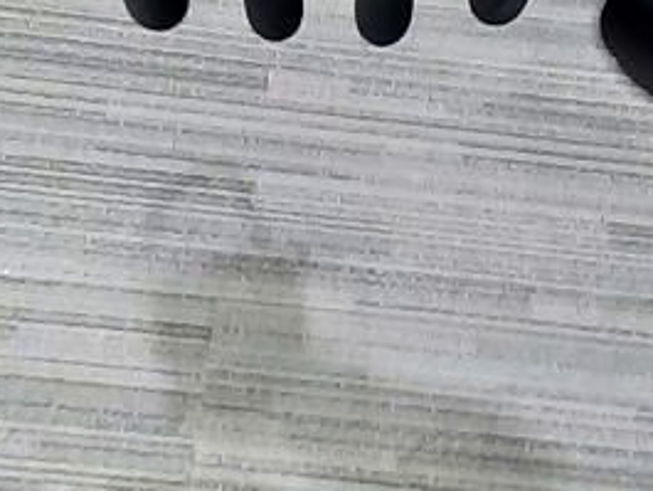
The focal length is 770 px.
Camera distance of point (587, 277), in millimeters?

649 millimeters

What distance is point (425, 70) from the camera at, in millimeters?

700 millimeters

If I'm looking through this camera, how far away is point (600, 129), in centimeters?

68.8 centimeters

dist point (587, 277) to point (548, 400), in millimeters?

111 millimeters

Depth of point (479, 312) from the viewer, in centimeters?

63.8 centimeters

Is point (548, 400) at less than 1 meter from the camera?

yep

